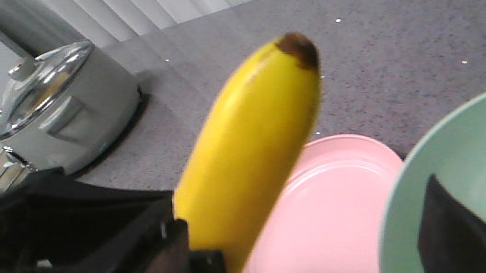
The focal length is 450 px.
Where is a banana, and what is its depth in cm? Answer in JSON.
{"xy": [260, 120], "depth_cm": 15.7}
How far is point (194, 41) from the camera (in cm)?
96.7
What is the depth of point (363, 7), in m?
0.656
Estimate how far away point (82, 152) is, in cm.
79.1
